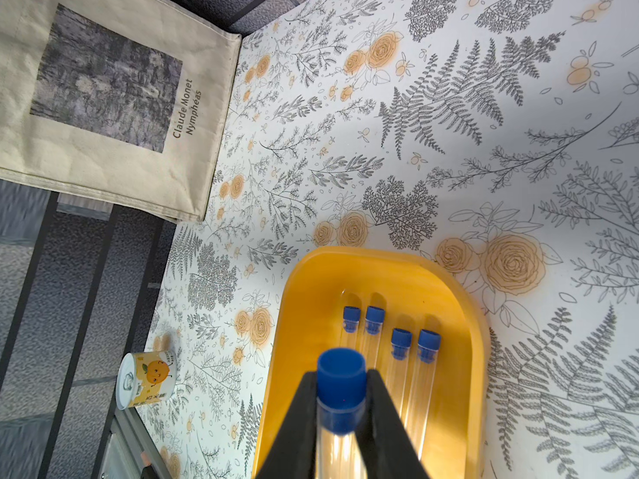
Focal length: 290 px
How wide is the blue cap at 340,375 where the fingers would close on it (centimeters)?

1.4 centimetres

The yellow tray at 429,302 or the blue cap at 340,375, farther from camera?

the yellow tray

